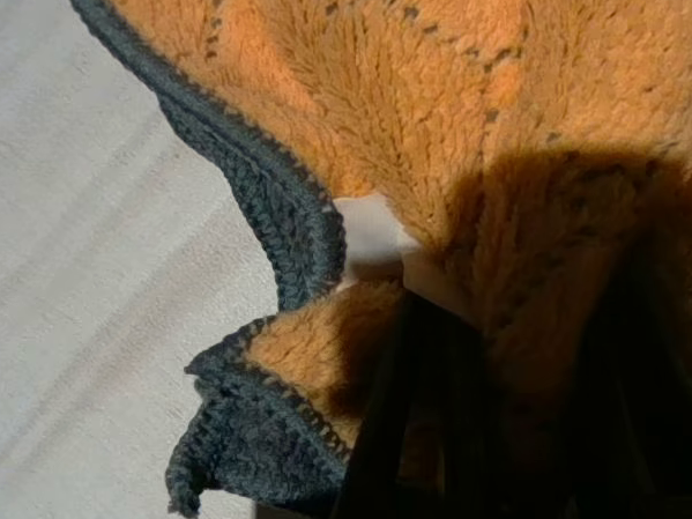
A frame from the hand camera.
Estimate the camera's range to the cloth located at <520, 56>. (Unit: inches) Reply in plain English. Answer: Relative to the camera, the cloth located at <520, 56> sits at a depth of 4 in.
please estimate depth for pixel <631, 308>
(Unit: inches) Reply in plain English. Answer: Pixel <631, 308> appears at a camera distance of 4 in.
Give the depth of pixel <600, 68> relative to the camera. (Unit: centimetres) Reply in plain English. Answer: The depth of pixel <600, 68> is 10 cm.
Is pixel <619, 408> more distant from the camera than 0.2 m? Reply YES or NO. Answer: NO
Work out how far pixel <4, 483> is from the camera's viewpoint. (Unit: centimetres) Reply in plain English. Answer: In this image, the depth of pixel <4, 483> is roughly 16 cm.
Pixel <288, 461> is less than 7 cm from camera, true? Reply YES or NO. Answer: NO
